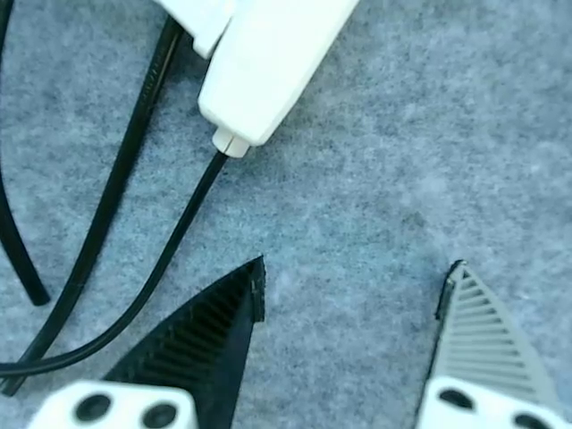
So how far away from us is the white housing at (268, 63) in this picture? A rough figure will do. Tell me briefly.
The depth is 9 cm.
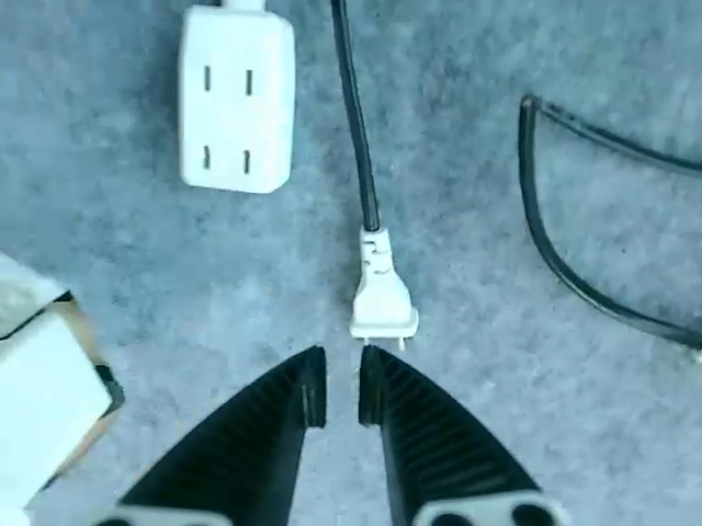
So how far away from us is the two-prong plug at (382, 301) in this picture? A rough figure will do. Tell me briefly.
The depth is 17 cm.
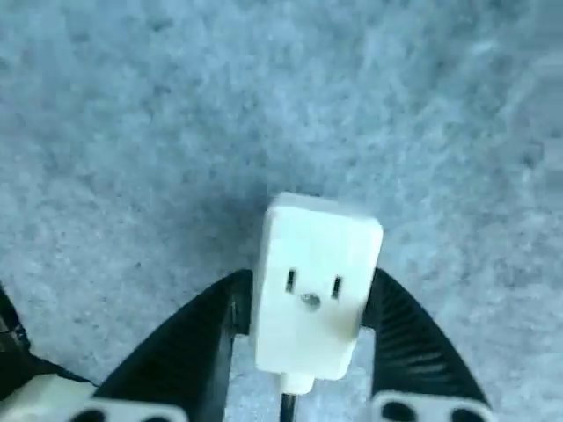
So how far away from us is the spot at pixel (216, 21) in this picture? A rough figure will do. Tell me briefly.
The depth is 10 cm.
